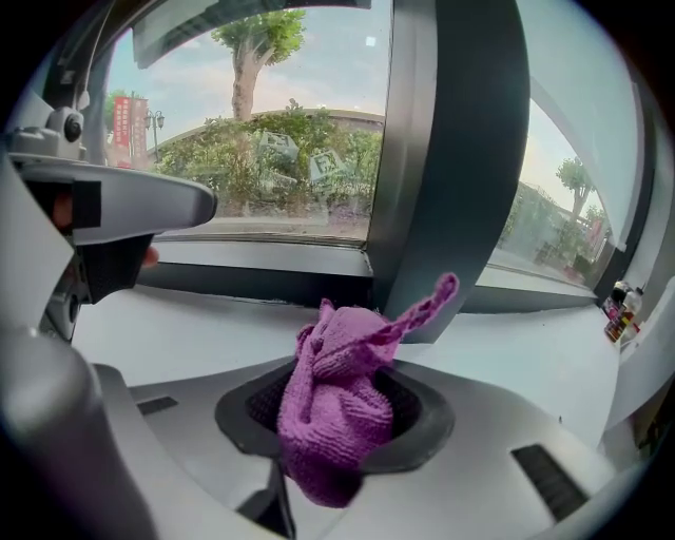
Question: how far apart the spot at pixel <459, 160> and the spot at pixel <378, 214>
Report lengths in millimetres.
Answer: I'd say 96 mm.

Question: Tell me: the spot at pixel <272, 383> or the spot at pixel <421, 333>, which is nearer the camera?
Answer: It looks like the spot at pixel <272, 383> is nearer.

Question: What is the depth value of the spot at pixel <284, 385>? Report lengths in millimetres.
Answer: 74 mm.

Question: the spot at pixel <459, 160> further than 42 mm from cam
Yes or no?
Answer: Yes

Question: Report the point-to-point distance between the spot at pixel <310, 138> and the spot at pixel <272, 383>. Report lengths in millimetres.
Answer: Looks like 243 mm.

